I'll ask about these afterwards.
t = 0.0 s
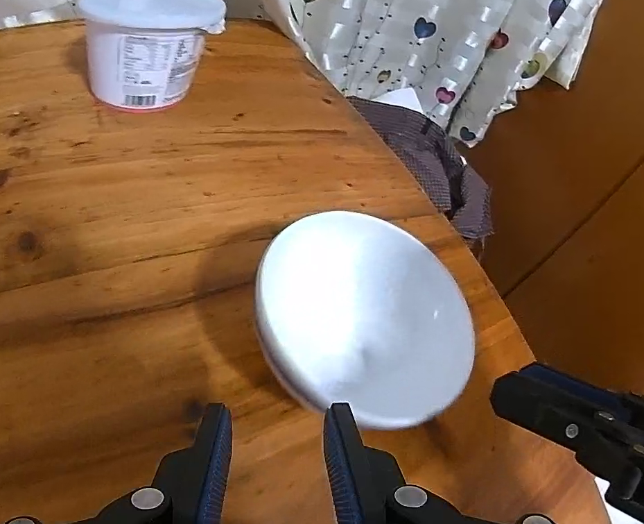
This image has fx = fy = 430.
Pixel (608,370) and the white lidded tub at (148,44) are 103cm apart.
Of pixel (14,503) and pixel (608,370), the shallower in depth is pixel (14,503).
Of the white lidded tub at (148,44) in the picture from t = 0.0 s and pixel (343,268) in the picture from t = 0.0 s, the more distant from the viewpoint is the white lidded tub at (148,44) in the picture from t = 0.0 s.
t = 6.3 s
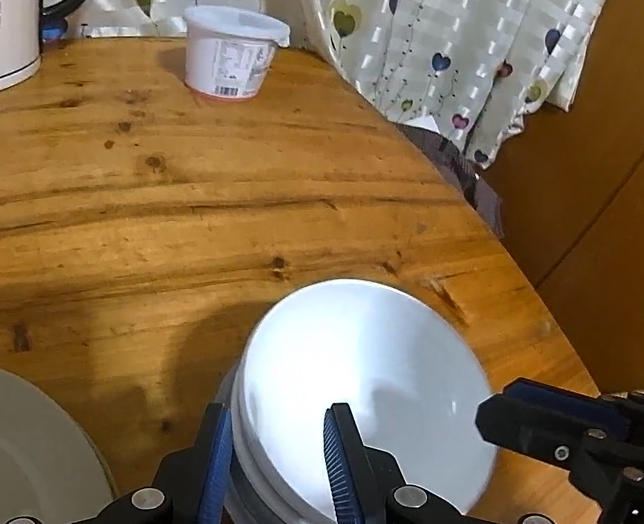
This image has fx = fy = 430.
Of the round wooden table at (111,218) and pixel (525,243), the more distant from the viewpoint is pixel (525,243).
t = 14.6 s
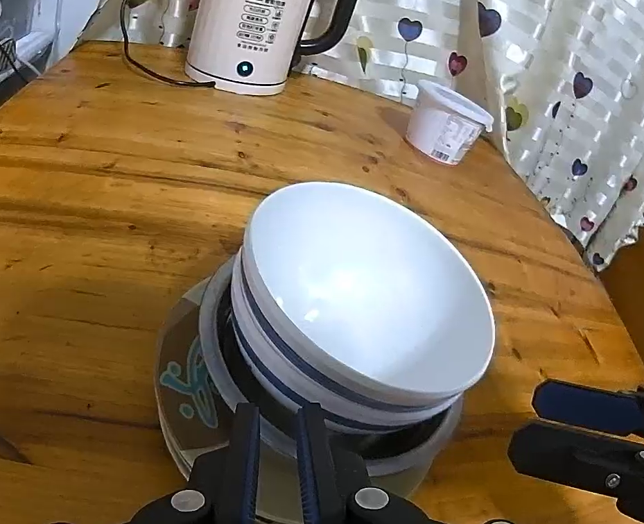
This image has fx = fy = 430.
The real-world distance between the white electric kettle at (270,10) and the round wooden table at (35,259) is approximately 41cm.
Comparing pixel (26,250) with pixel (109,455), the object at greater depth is pixel (26,250).
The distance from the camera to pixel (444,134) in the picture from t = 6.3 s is 102cm.
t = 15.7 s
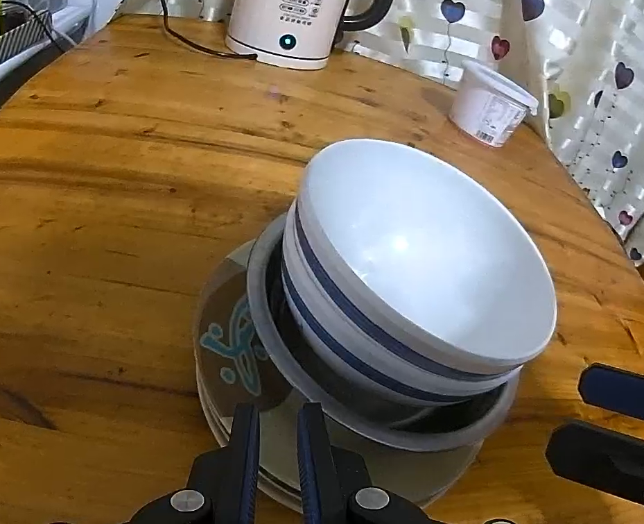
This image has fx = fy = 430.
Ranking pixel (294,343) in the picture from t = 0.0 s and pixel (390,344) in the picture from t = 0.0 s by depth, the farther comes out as pixel (390,344) in the picture from t = 0.0 s.
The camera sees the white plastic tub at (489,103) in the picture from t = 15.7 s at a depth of 50cm.
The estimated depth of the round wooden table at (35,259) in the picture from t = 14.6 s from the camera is 23cm.
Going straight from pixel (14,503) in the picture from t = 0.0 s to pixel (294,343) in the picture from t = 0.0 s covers 15cm.
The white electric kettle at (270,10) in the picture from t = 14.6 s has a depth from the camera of 46cm.
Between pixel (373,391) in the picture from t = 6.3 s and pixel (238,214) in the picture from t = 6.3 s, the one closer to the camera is pixel (373,391) in the picture from t = 6.3 s.
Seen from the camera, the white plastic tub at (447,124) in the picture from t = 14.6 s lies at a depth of 53cm.
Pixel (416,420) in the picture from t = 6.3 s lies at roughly 17cm from the camera.
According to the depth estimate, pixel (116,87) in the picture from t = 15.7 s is 37cm from the camera.
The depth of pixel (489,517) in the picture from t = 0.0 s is 21cm.
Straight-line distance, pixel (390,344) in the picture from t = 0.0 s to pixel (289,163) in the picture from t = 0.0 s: 17cm.
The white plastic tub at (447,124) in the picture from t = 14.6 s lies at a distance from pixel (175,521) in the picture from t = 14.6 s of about 56cm.
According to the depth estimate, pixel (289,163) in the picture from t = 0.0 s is 34cm from the camera.
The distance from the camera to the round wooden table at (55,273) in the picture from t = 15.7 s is 20cm.
